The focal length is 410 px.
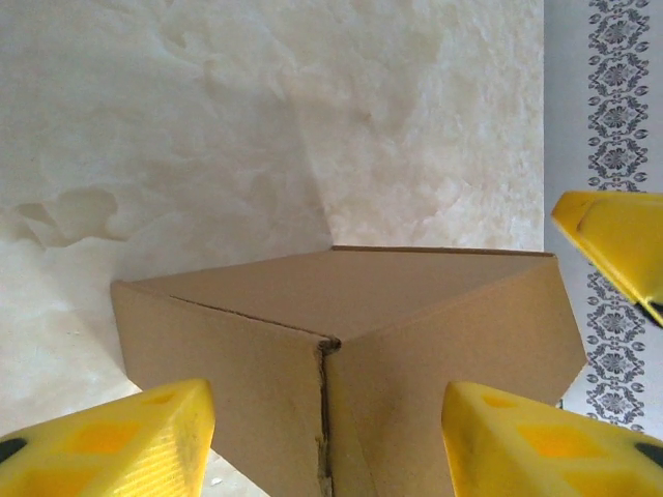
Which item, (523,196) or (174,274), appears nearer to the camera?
(174,274)

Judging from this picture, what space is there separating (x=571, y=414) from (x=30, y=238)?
0.205 meters

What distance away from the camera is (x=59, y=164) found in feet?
0.602

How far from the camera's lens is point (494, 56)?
471mm

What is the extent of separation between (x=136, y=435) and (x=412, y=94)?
0.361 meters

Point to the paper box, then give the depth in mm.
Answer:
[414,311], 122 mm

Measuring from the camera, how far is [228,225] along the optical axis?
242 millimetres

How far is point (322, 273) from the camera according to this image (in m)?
0.202

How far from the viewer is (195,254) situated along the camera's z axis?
229 mm

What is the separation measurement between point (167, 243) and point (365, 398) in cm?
15.7

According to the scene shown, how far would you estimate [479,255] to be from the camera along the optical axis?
8.91 inches

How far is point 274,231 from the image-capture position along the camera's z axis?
10.42 inches

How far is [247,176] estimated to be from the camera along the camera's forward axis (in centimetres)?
25.0

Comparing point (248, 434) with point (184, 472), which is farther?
point (248, 434)

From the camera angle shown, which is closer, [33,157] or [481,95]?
[33,157]

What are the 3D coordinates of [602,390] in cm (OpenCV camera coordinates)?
(41.6, 20.8, 60.3)

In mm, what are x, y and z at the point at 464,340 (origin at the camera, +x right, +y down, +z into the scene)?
(45, 29, 131)

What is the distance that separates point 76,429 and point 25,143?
157 millimetres
